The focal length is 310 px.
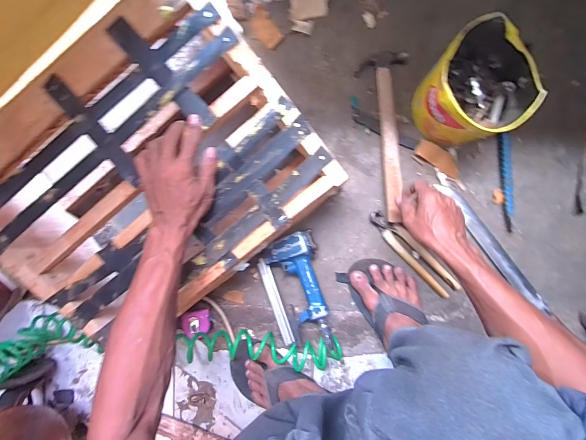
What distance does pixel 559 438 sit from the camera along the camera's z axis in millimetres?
178

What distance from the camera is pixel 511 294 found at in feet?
1.23

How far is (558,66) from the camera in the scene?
0.56m

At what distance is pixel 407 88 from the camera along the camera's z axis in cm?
59.9

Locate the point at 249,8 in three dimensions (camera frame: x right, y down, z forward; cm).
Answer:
(-8.7, -41.8, 60.5)

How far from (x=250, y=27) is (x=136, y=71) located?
286 millimetres

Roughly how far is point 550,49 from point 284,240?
1.982 feet

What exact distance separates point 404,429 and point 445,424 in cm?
3.4

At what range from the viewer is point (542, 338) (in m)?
0.34

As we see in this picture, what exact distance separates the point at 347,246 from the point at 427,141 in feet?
0.84

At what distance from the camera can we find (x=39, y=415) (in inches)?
20.15

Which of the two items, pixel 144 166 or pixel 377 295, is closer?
pixel 144 166

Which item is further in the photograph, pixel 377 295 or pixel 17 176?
pixel 377 295

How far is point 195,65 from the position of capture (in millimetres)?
439

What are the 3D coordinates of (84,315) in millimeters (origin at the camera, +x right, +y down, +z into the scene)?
(-337, 154, 493)

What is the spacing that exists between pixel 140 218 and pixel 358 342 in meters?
0.47

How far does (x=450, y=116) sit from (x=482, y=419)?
43.1 centimetres

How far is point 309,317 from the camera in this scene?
58.3 cm

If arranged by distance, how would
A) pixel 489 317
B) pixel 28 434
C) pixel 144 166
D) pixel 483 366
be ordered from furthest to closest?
1. pixel 28 434
2. pixel 144 166
3. pixel 489 317
4. pixel 483 366

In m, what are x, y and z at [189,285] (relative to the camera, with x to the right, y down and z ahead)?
(-0.170, 0.107, 0.502)

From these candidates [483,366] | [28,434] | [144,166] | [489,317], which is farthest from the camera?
[28,434]

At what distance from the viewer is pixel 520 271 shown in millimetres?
590

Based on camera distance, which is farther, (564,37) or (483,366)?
(564,37)
